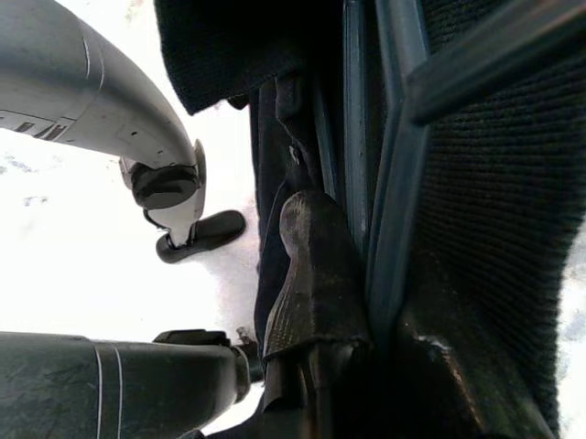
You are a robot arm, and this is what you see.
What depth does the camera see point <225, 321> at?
I'd say 0.675 m.
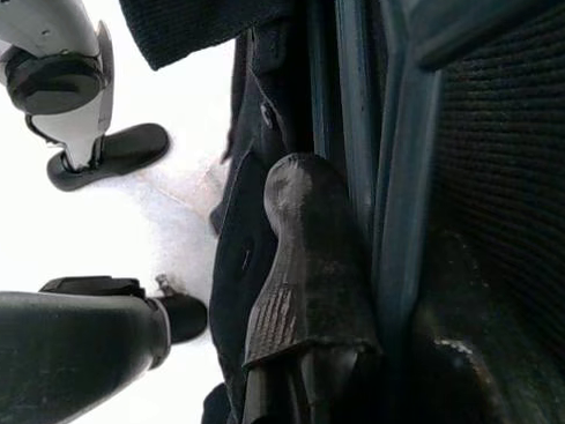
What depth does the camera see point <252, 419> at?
I'd say 0.055 m.
